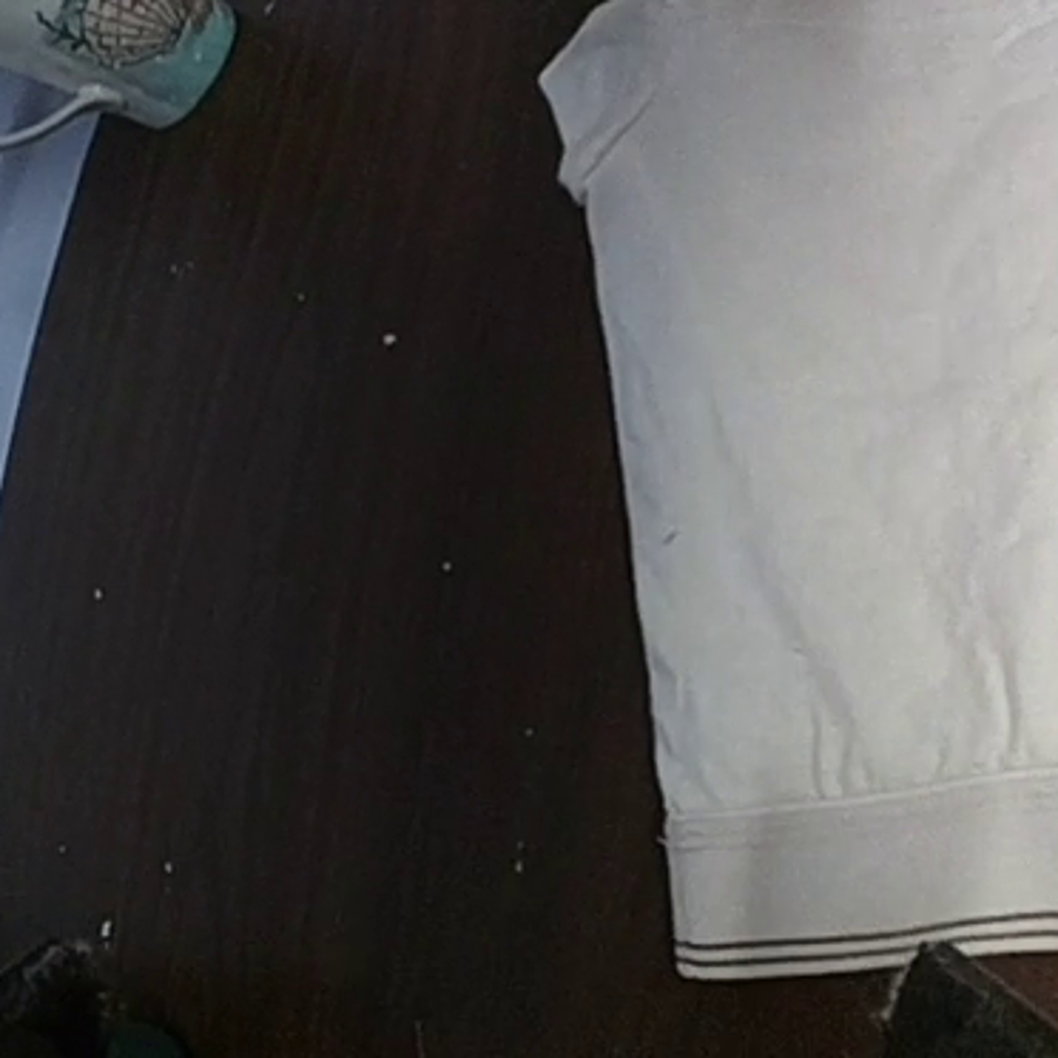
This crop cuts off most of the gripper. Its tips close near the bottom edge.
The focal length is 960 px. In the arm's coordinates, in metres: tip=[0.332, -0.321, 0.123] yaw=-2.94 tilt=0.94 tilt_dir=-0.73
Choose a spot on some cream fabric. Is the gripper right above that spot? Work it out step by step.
Cream fabric: at (985, 254)
Going straight down, the gripper lands at: (832, 900)
Error right in the picture ≈ 0.047 m
Error up in the picture ≈ 0.128 m
Picture right, in the arm's axes = (cos(yaw), sin(yaw)) = (cos(-2.94), sin(-2.94)) = (-0.980, -0.200)
Picture up, in the arm's axes = (-sin(yaw), cos(yaw)) = (0.200, -0.980)
Move = error right × picture right + error up × picture up = 0.047 × (-0.980, -0.200) + 0.128 × (0.200, -0.980) = (-0.020, -0.135) m
Goal = tip + move = (0.332, -0.321) + (-0.020, -0.135) = (0.312, -0.456) m
Length of the move = √((-0.020)² + (-0.135)²) = 0.136 m
Lined up (within 0.02 m)? 0.136 ≥ 0.02, so no
